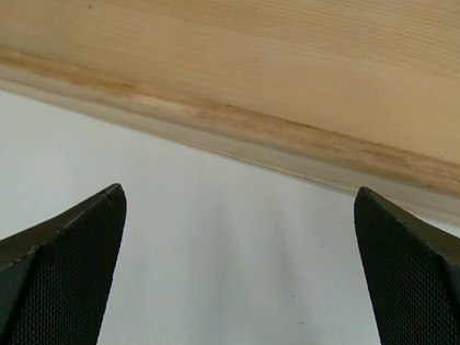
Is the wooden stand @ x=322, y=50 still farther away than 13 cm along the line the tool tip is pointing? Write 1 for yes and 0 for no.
1
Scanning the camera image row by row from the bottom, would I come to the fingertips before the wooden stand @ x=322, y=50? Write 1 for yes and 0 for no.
1
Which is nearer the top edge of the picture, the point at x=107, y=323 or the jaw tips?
the jaw tips
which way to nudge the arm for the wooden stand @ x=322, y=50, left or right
right
